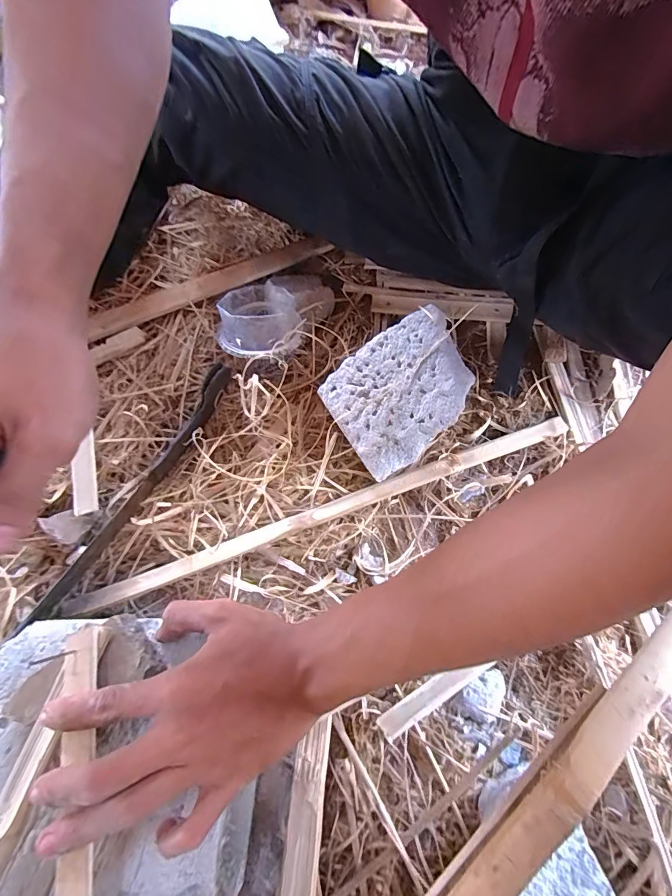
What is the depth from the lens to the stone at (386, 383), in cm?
41.6
